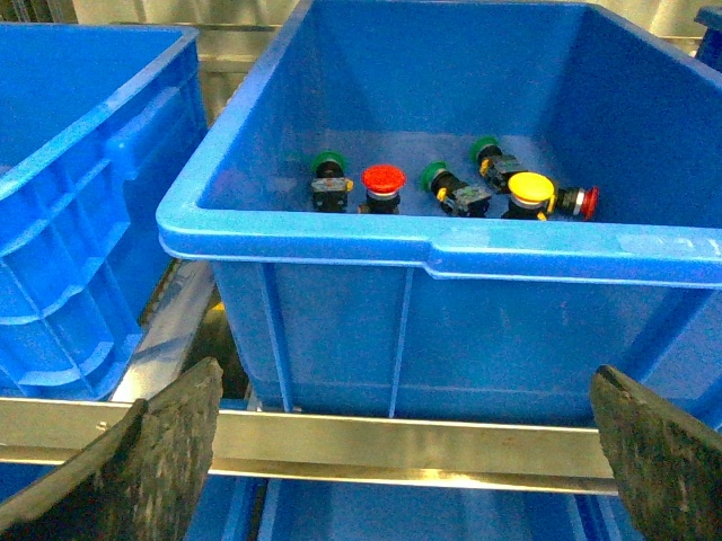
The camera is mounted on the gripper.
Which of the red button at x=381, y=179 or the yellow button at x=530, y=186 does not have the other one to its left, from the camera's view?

the red button

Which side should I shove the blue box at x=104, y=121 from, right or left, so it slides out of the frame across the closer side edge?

right

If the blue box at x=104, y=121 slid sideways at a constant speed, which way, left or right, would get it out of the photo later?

right

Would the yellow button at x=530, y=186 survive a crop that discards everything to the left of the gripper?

yes

